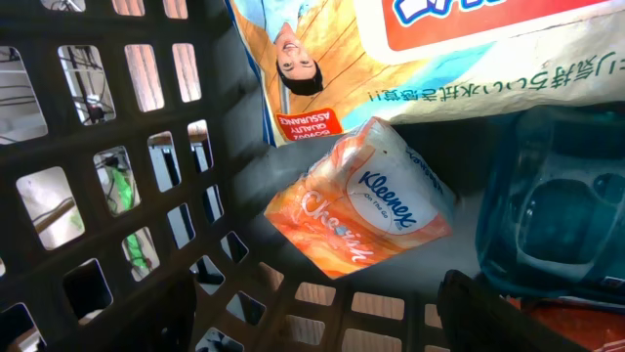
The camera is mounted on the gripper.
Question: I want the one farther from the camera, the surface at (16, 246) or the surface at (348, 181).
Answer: The surface at (348, 181)

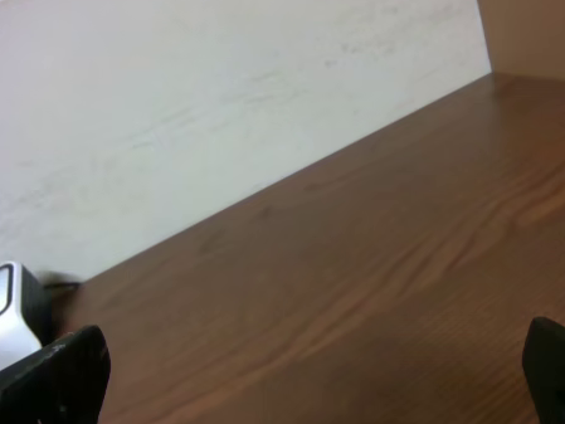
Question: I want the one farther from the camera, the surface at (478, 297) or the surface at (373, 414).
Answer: The surface at (478, 297)

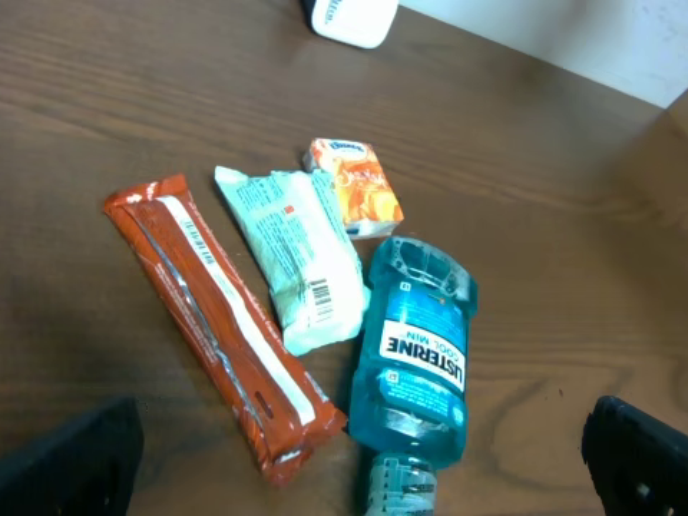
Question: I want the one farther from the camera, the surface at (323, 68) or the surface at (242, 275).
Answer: The surface at (323, 68)

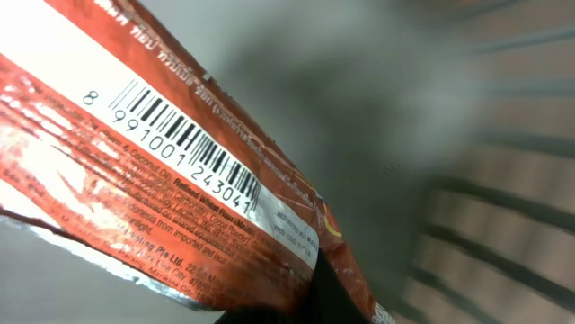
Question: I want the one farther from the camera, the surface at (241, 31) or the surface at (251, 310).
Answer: The surface at (241, 31)

